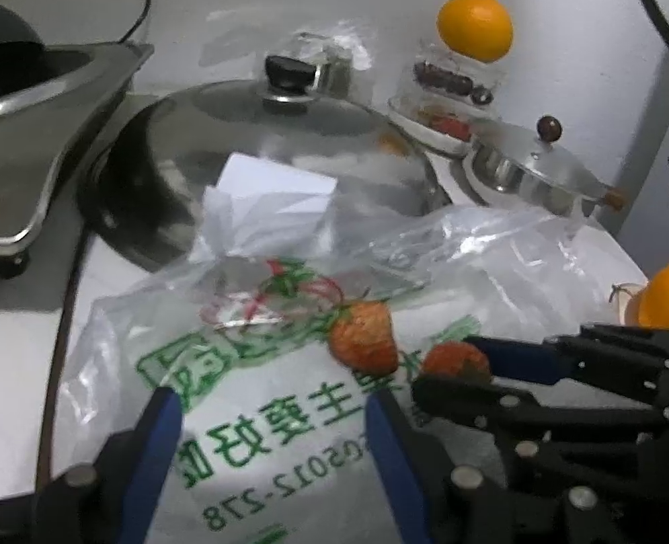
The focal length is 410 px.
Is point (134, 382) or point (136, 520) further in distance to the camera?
point (134, 382)

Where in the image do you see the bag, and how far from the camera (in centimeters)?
(272, 499), 14.3 centimeters

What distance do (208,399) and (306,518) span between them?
69 millimetres

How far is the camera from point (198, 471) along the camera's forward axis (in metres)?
0.144

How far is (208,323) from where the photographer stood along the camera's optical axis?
7.20 inches

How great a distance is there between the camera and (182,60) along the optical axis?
1.616ft

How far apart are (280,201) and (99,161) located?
206 mm

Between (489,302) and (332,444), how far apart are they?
14.5cm

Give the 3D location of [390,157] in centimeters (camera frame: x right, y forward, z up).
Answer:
(4.3, 30.1, 8.6)

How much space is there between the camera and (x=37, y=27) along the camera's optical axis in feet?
1.271

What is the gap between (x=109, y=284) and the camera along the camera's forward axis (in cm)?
21.0

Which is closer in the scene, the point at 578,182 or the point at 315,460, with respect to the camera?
the point at 315,460

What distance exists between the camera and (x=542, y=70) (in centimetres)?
59.7

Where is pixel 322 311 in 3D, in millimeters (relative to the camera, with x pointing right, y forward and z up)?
(-6, 204, -19)

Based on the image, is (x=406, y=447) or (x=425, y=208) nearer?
(x=406, y=447)

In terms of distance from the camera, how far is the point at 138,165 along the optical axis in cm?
24.7

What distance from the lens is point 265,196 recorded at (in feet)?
0.630

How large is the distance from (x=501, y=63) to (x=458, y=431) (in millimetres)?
617
